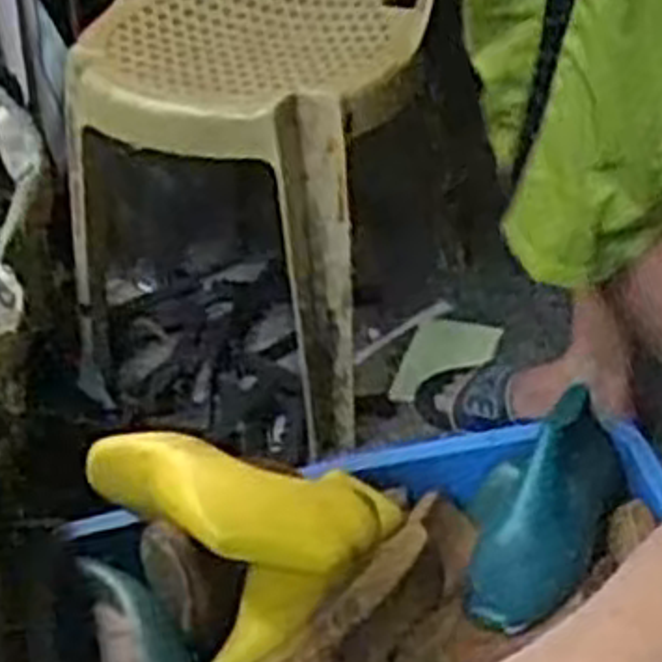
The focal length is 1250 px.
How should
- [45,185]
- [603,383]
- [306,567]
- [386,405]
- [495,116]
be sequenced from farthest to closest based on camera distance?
[386,405]
[603,383]
[495,116]
[306,567]
[45,185]

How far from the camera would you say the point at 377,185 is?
142.9cm

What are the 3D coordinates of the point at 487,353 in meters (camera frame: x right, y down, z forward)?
(0.205, 0.029, 1.630)

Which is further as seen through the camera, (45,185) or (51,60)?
(51,60)

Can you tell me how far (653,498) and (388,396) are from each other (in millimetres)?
616

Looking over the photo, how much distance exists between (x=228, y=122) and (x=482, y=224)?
49.6 cm

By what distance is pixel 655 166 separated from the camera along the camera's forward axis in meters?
0.943

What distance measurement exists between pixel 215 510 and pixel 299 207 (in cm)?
50.6

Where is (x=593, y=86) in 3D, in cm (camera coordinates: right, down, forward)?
(19.9, -18.5, 93.6)

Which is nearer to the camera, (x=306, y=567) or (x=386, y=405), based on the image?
(x=306, y=567)

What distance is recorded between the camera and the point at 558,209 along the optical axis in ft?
3.283

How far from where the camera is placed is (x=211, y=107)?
1259 millimetres

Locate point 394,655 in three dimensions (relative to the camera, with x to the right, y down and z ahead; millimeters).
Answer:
(45, 226, 877)

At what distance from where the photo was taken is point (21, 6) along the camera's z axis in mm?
1707

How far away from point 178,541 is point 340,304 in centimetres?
53.8

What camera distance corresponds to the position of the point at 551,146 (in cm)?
98.2

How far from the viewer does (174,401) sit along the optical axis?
61.18 inches

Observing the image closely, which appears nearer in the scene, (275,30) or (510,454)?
(510,454)

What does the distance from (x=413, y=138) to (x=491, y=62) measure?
45.3 centimetres

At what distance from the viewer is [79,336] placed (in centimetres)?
165.4

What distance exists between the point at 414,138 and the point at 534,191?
0.427 meters

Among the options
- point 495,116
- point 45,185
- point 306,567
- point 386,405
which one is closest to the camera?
point 45,185

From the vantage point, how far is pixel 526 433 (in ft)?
3.611
